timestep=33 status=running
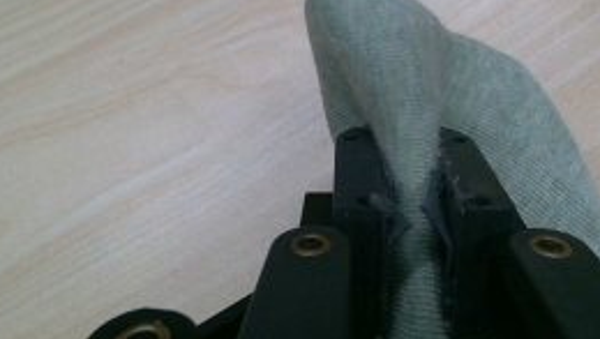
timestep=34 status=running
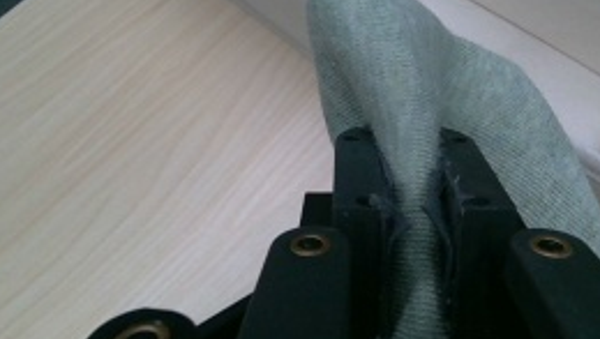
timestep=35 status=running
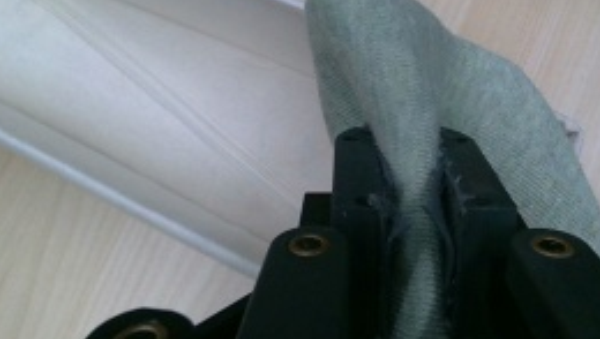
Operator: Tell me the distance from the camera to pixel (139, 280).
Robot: ~308 mm.
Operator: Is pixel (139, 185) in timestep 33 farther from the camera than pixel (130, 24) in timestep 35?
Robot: No.
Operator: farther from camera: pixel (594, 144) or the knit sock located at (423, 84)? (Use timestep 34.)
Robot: Pixel (594, 144).
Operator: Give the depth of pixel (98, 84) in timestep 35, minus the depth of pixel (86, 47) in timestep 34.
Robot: -91 mm.
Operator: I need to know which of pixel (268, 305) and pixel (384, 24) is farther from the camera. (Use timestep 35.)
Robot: Pixel (384, 24).
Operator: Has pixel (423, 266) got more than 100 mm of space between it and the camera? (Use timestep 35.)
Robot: No.
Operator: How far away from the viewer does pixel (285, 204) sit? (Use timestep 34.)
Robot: ~321 mm.
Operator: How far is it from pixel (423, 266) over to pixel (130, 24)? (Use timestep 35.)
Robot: ~300 mm.
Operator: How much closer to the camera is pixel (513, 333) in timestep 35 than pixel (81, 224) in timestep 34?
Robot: 282 mm.
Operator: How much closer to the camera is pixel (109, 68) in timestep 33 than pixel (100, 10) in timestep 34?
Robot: 241 mm.
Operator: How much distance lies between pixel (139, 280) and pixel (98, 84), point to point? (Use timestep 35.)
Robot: ~125 mm.
